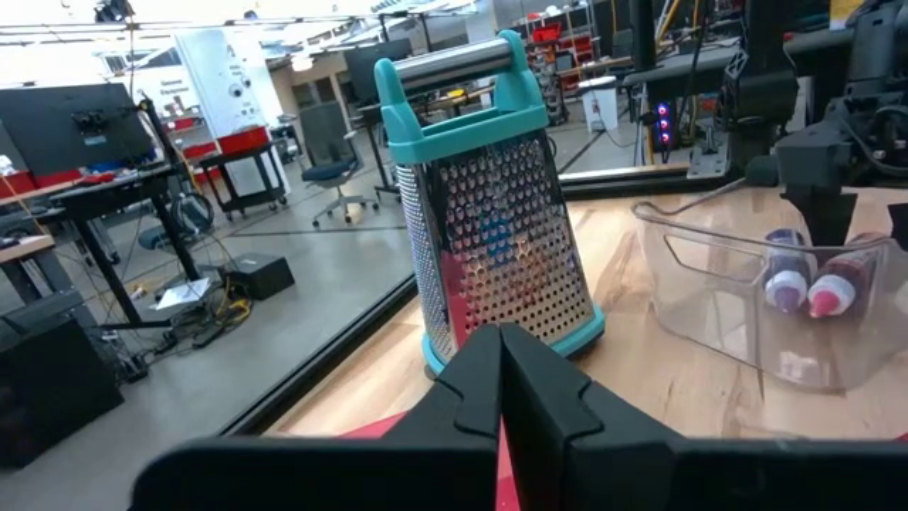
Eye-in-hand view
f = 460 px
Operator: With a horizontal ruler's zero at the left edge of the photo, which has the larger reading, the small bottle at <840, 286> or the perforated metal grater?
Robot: The small bottle
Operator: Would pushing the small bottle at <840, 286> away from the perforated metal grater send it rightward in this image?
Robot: Yes
